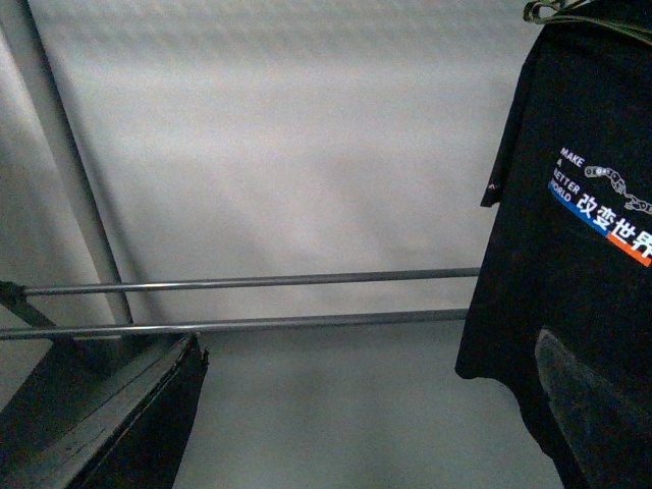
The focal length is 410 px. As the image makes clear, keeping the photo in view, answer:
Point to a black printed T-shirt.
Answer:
(571, 275)

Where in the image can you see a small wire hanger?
(555,10)

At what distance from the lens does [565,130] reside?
632 millimetres

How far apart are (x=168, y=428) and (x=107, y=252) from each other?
1.605m

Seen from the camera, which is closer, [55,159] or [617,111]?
[617,111]

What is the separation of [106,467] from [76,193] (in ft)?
4.972

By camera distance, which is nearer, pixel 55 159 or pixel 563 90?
pixel 563 90

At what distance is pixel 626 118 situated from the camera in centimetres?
53.2

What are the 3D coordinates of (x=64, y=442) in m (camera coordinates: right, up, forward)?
(-0.043, -0.031, 0.065)

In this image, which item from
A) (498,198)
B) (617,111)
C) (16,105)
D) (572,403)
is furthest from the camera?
(16,105)

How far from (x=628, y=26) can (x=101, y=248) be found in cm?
155.0

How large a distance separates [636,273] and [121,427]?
667 millimetres

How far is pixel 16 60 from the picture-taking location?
43.71 inches

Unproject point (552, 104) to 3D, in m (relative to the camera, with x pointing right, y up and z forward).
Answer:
(0.362, 0.232, 0.644)

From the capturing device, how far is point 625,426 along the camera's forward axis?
73 mm

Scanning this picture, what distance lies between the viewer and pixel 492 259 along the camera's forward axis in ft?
2.623

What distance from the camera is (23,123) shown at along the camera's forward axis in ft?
3.883

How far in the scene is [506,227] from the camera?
0.753 meters

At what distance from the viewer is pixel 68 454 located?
6.3cm
